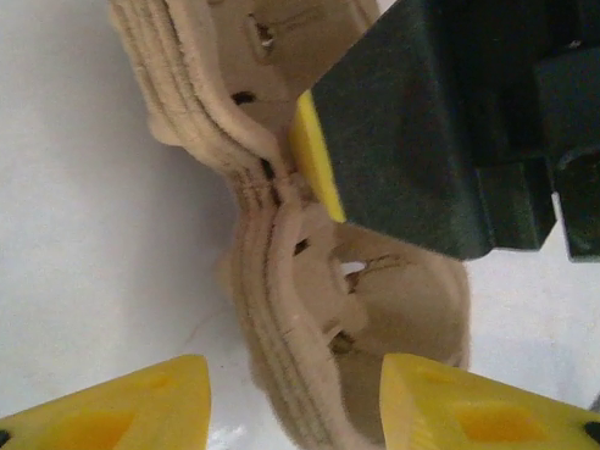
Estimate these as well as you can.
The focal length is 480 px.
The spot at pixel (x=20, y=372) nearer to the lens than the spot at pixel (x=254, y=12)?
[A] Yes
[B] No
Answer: [A] Yes
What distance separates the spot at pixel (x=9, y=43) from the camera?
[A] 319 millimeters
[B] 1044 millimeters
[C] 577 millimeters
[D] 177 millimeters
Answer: [D] 177 millimeters
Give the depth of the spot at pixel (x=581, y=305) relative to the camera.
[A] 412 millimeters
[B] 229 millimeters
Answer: [A] 412 millimeters
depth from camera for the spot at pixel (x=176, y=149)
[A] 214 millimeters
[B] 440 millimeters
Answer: [A] 214 millimeters
